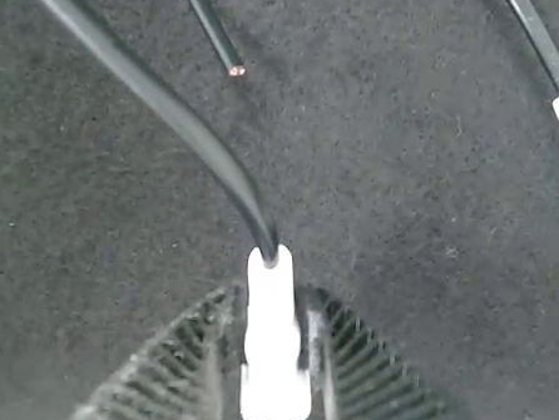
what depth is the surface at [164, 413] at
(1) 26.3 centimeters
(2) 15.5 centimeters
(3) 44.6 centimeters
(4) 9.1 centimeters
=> 4
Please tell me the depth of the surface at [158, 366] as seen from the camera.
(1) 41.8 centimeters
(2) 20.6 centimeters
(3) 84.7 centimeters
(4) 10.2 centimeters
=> 4
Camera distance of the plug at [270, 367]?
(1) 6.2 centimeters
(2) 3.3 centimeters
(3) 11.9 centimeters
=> 3
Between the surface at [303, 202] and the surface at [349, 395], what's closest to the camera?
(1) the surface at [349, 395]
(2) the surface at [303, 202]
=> 1
